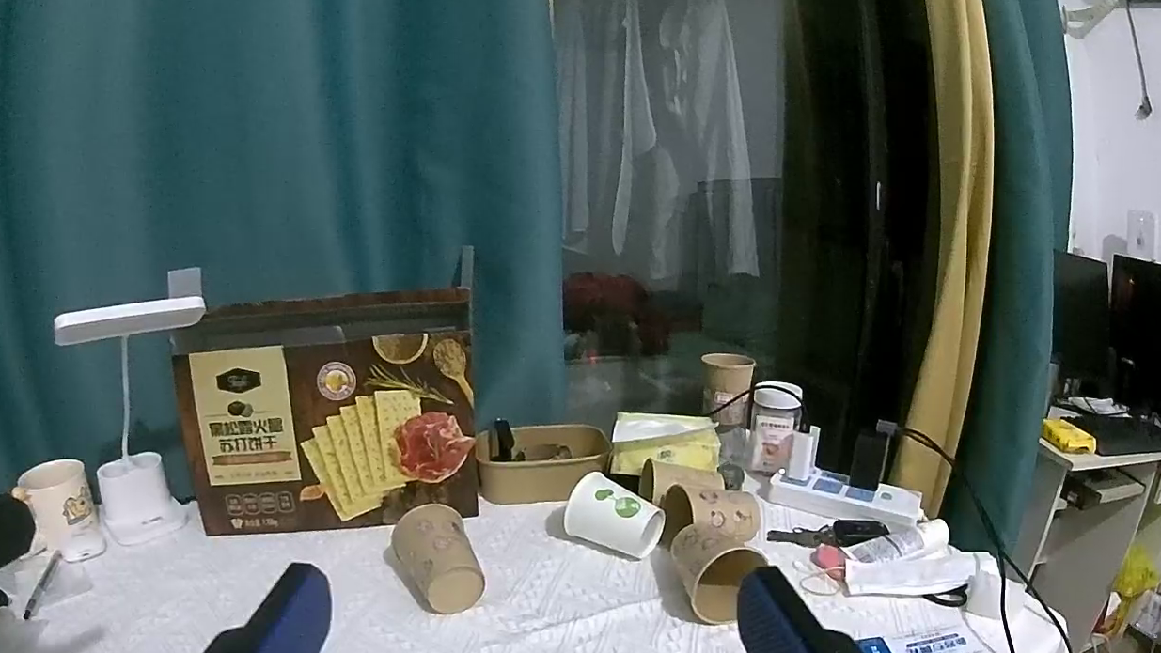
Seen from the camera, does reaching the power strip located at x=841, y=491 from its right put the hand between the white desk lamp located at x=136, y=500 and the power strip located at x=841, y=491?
no
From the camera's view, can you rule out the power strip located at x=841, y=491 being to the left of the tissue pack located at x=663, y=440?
yes
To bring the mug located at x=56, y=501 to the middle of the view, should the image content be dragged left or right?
right
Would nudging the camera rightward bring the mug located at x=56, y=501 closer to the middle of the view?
no
